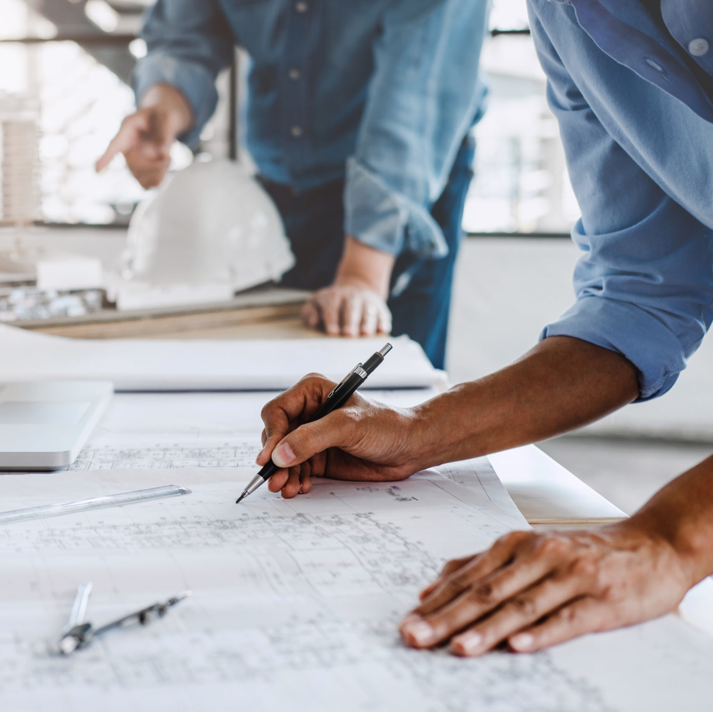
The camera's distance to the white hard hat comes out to 158.3 cm.
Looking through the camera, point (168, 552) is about 75.6 cm away.
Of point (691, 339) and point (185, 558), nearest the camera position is point (185, 558).
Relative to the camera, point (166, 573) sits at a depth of 73.0 cm.
